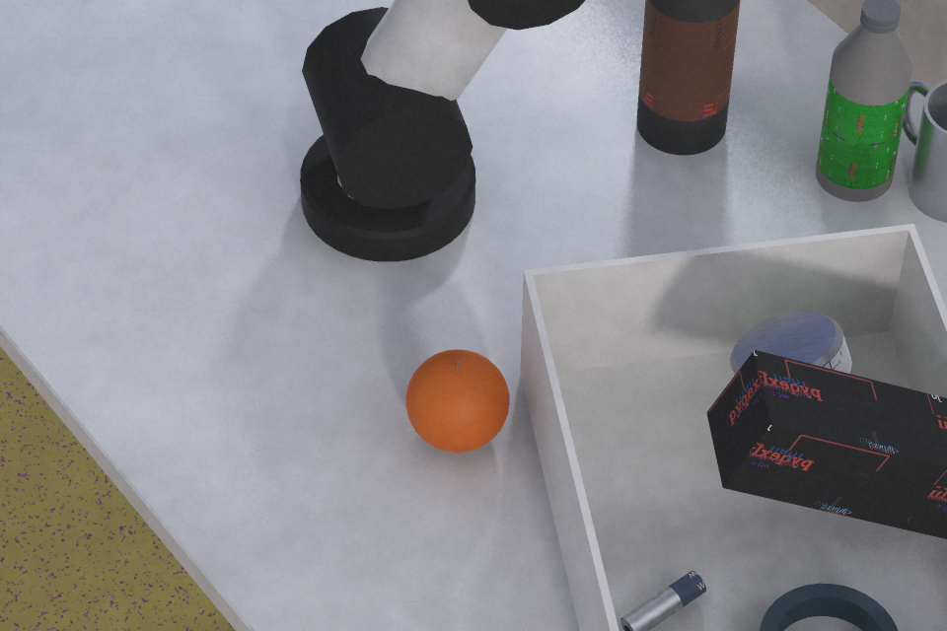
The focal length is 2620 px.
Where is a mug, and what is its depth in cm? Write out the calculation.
Location: (928, 150)
Endpoints: (924, 82), (924, 213)
Span in pixels = 213 - 82 = 131 px
Real span ≈ 10.7 cm
Distance = focal length × real span / span in pixels = 2620 × 10.7 / 131 = 214.0 cm
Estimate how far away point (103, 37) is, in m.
2.285
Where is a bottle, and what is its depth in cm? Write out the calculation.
Location: (865, 106)
Endpoints: (827, 93), (905, 106)
Span in pixels = √((905 - 827)² + (106 - 93)²) = 79 px
Real span ≈ 6.3 cm
Distance = focal length × real span / span in pixels = 2620 × 6.3 / 79 = 208.9 cm
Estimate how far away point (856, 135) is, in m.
2.105
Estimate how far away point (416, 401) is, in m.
1.949
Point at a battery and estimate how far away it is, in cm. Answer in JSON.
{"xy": [664, 603], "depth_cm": 186.8}
